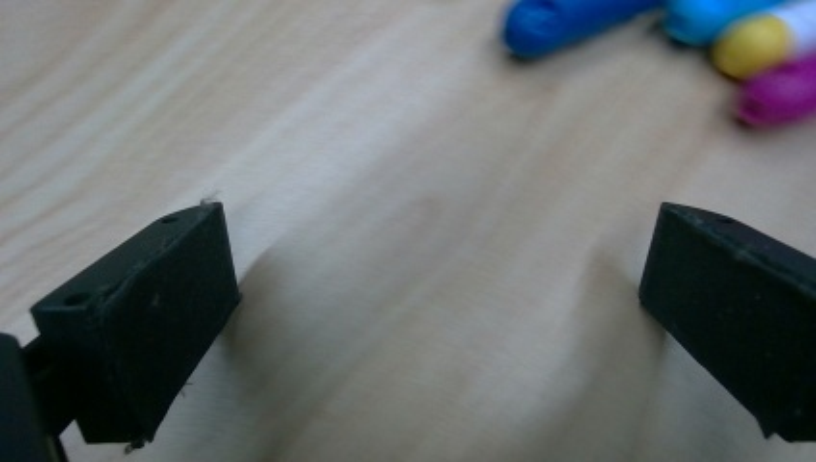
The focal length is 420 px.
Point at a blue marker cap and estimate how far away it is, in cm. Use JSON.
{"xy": [547, 24], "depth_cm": 10.9}
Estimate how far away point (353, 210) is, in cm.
10.2
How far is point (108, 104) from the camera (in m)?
0.113
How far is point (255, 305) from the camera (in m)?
0.093
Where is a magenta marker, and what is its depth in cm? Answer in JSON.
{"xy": [778, 99], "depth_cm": 10.8}
